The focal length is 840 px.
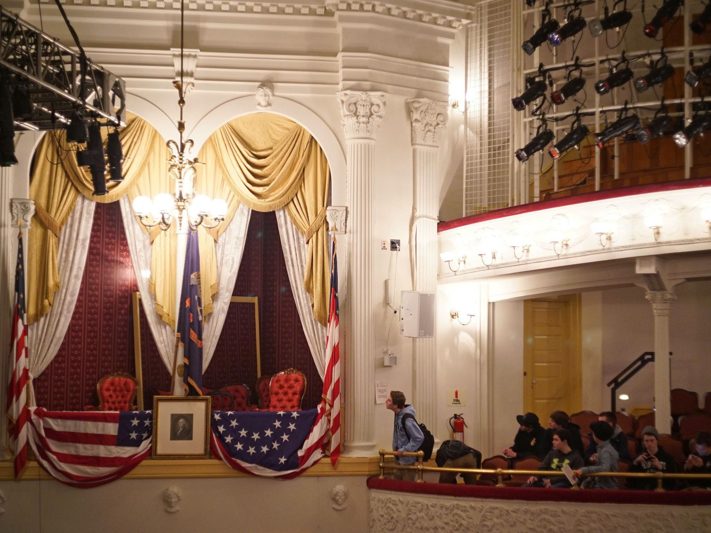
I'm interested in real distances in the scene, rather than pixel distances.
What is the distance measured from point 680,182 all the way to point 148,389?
663 cm

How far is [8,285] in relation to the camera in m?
9.29

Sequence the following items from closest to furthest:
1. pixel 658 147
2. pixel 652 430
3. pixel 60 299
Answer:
pixel 652 430
pixel 60 299
pixel 658 147

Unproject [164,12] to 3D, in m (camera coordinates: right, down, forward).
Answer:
(-2.25, -3.00, 9.95)

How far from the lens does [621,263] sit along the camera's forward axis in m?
9.08

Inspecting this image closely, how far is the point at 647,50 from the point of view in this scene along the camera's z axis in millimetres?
10439

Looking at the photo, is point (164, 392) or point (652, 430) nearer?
point (652, 430)

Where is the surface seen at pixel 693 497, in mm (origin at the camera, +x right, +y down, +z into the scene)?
(3011, 2058, 7442)

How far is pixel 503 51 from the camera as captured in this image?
1116 cm

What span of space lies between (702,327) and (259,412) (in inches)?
265

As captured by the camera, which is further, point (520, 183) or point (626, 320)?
point (626, 320)

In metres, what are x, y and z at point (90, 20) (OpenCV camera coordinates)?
(-3.10, -2.88, 9.90)

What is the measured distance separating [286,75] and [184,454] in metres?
4.56

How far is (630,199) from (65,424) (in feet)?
21.2

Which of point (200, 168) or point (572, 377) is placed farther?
point (572, 377)

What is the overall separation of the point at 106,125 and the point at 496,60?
524 cm

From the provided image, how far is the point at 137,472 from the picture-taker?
9127 millimetres

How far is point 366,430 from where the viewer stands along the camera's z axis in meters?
9.51

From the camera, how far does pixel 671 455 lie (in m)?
8.28

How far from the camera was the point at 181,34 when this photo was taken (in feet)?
32.3

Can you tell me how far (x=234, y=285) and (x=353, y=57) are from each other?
3160mm

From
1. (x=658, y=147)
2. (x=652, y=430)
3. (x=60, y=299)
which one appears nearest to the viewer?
(x=652, y=430)

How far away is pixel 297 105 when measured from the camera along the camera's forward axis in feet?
33.2
